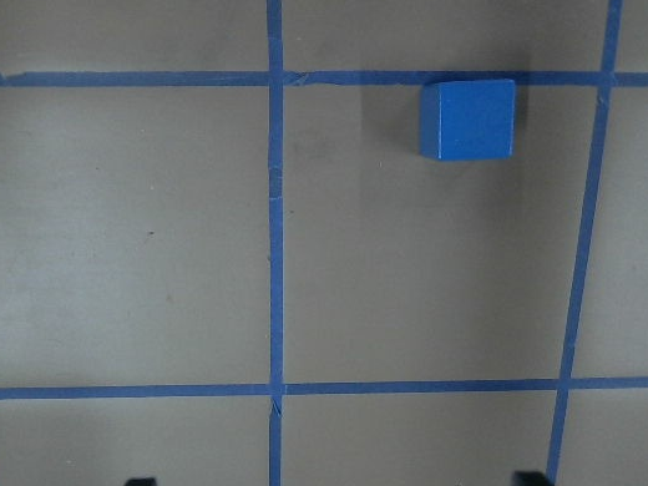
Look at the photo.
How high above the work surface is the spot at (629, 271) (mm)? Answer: 0
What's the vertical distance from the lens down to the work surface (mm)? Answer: 431
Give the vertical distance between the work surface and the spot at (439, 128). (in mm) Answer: 48
